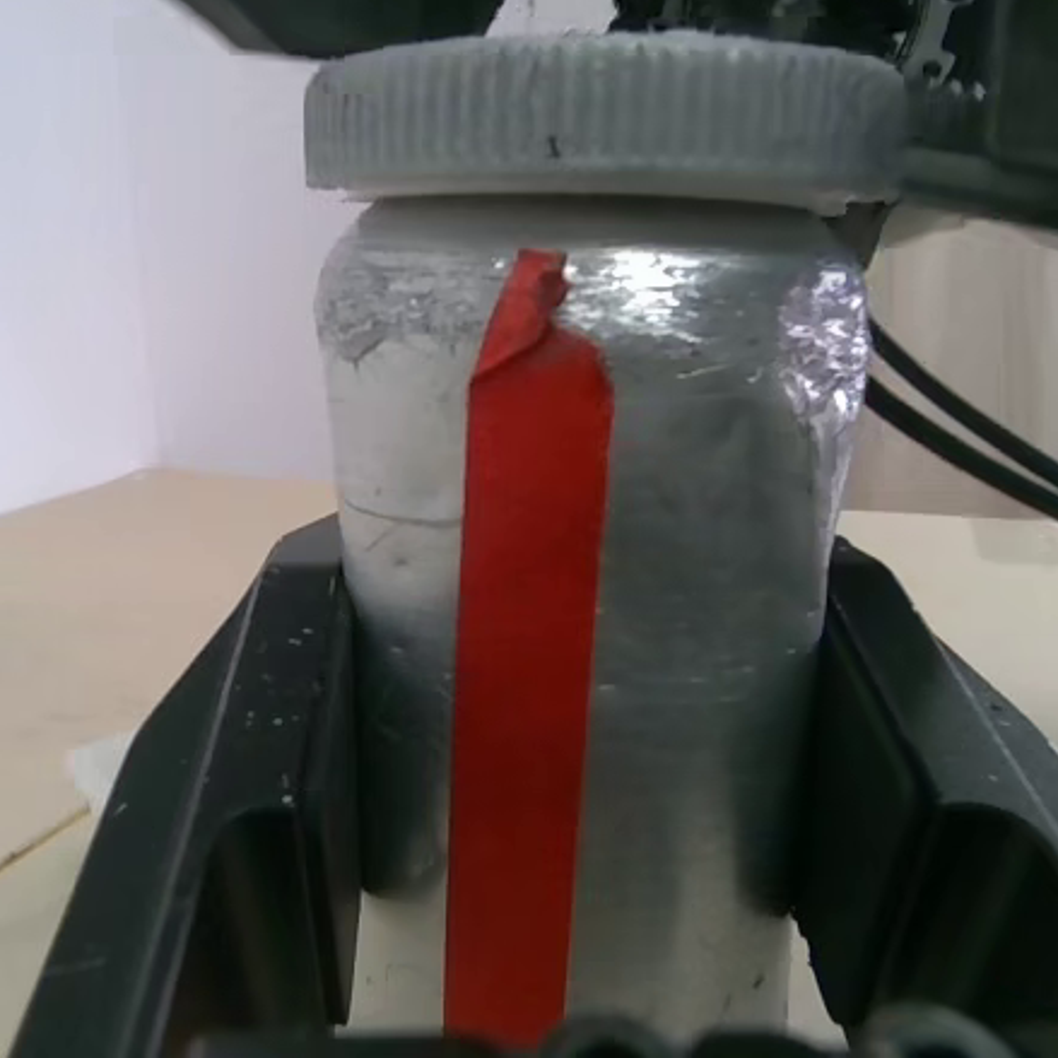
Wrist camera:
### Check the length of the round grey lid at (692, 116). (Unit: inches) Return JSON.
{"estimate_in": 1.7}

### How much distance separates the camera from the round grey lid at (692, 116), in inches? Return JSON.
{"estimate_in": 2.3}

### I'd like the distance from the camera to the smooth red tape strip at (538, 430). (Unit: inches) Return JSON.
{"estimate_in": 2.5}

